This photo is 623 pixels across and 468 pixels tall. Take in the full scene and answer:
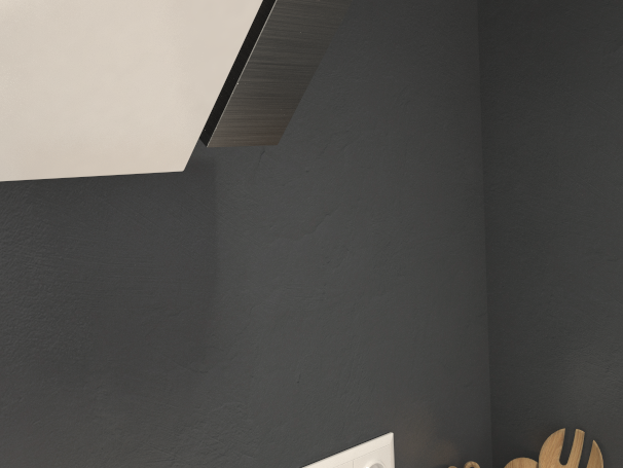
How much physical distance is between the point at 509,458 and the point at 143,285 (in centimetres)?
62

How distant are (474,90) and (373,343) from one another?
0.36m

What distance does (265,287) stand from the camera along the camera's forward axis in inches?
36.0

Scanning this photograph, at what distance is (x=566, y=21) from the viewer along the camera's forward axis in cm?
108

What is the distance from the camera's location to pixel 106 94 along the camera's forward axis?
0.64m

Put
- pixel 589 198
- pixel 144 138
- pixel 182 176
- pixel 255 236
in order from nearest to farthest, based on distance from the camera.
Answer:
pixel 144 138
pixel 182 176
pixel 255 236
pixel 589 198

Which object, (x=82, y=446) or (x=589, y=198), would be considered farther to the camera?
(x=589, y=198)

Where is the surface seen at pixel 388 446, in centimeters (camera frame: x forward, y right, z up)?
(105, 9, -24)

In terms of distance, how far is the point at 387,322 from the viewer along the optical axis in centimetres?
105

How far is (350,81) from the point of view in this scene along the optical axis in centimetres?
100

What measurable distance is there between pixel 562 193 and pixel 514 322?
0.18 m

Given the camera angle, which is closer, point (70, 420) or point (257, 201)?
point (70, 420)

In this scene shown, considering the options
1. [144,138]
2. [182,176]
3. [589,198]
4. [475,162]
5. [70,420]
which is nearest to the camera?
[144,138]

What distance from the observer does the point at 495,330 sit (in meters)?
1.20

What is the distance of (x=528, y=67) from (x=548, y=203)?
0.56ft

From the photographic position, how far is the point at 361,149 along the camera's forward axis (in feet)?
3.32

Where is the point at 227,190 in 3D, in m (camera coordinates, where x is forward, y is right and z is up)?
(0.88, -0.08, 0.04)

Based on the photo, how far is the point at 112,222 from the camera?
786mm

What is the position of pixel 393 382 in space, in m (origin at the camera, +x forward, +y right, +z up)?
(1.07, 0.10, -0.17)

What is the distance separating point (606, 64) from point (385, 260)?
347 mm

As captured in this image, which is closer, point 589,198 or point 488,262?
point 589,198

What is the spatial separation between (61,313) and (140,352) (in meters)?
0.09

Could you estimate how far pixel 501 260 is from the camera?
1178 millimetres
